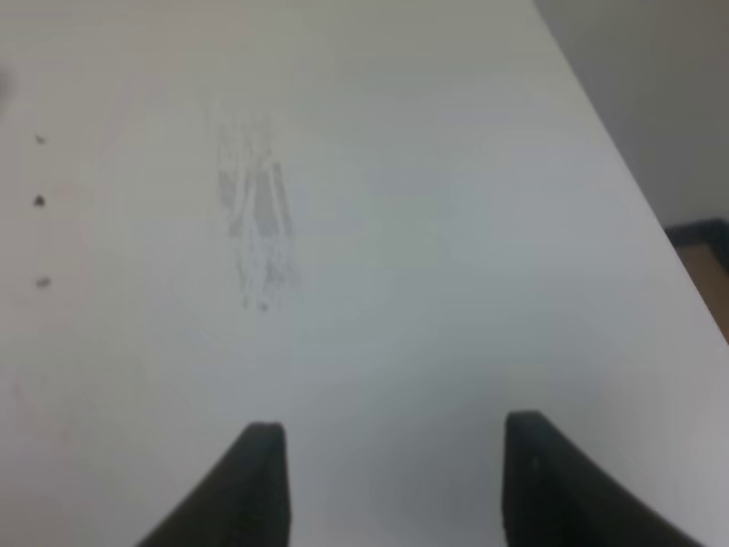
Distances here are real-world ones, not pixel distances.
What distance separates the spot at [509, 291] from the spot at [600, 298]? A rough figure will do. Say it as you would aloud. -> fifty-six millimetres
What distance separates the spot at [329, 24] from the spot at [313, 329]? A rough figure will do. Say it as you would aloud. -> two hundred eighty-nine millimetres
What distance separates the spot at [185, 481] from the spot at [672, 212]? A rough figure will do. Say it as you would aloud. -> nine hundred sixty-nine millimetres
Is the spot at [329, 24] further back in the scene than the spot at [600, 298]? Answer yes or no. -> yes
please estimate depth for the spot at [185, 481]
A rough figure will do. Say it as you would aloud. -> three hundred sixty-seven millimetres
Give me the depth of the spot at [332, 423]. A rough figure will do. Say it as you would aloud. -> three hundred eighty-seven millimetres
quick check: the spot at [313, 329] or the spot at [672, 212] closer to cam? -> the spot at [313, 329]
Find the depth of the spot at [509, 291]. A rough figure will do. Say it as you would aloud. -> four hundred thirty-seven millimetres
